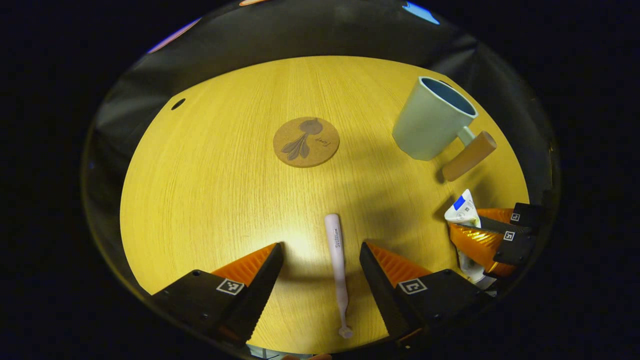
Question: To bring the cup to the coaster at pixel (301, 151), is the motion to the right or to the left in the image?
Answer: left

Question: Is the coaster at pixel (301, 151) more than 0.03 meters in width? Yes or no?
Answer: Yes.

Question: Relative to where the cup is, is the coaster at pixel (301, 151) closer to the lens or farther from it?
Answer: farther

